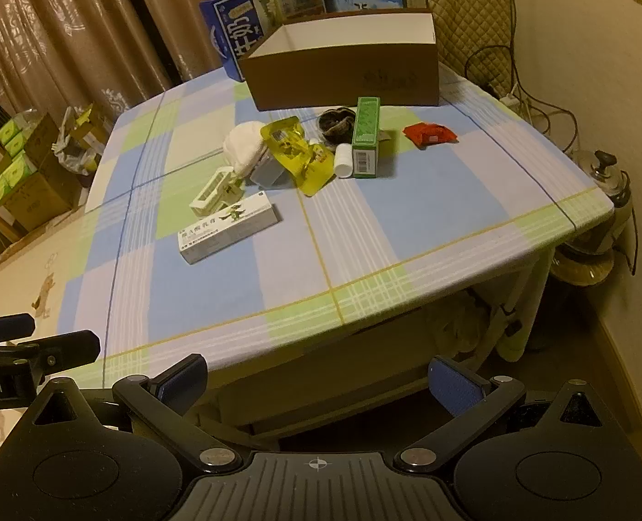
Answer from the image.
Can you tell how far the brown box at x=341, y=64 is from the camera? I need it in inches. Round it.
The brown box at x=341, y=64 sits about 20 in away.

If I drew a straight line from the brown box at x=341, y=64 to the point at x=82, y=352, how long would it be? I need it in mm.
Just about 534 mm.

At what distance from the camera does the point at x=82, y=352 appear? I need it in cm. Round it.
Around 15 cm.

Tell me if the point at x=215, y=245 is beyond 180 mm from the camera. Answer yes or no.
yes

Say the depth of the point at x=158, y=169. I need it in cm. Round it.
The point at x=158, y=169 sits about 58 cm away.

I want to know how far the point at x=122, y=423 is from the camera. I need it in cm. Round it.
7 cm, roughly.

